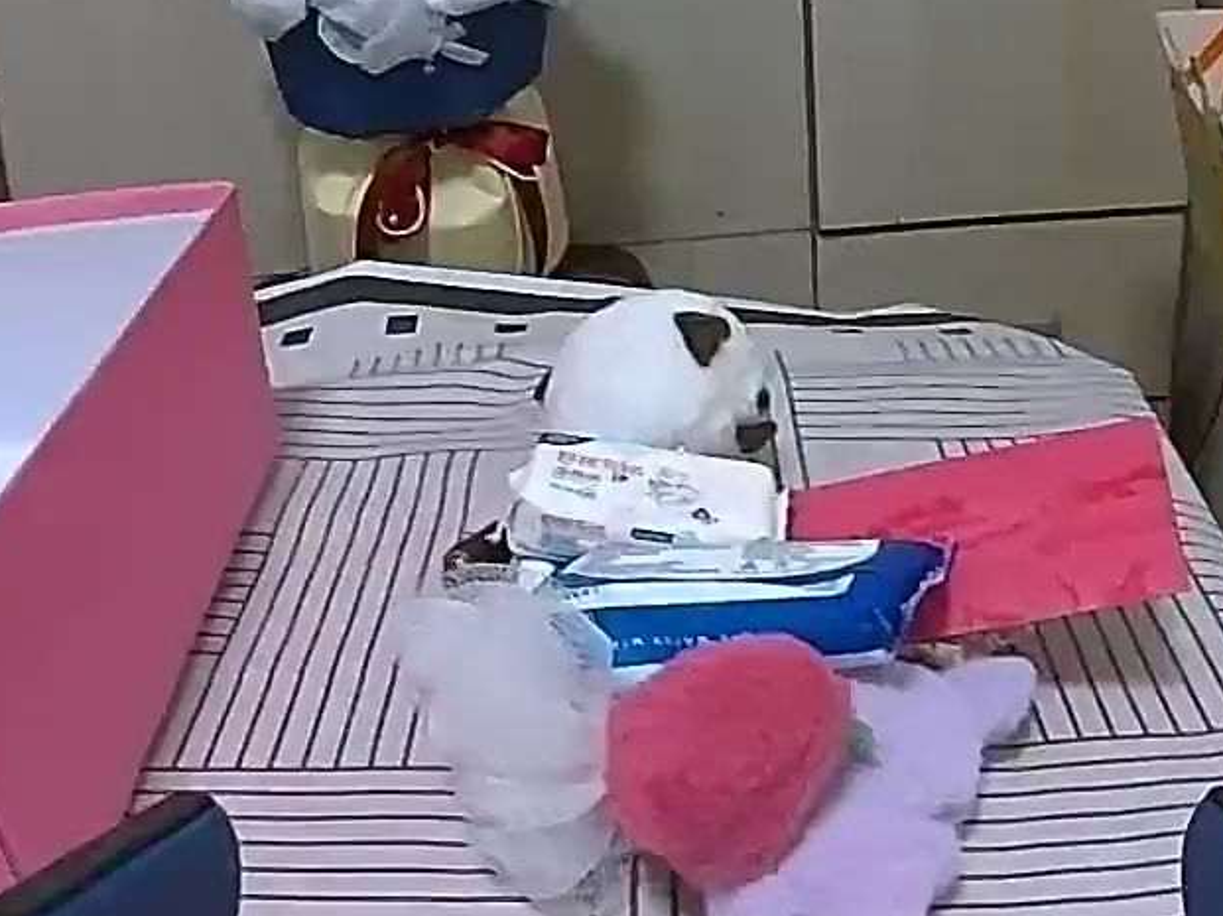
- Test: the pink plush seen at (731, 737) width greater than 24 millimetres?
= yes
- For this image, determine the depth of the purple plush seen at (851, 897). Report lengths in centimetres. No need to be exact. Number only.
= 32
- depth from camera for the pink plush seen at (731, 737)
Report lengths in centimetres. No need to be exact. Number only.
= 32
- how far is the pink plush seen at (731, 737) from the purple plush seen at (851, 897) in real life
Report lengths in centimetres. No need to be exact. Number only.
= 5
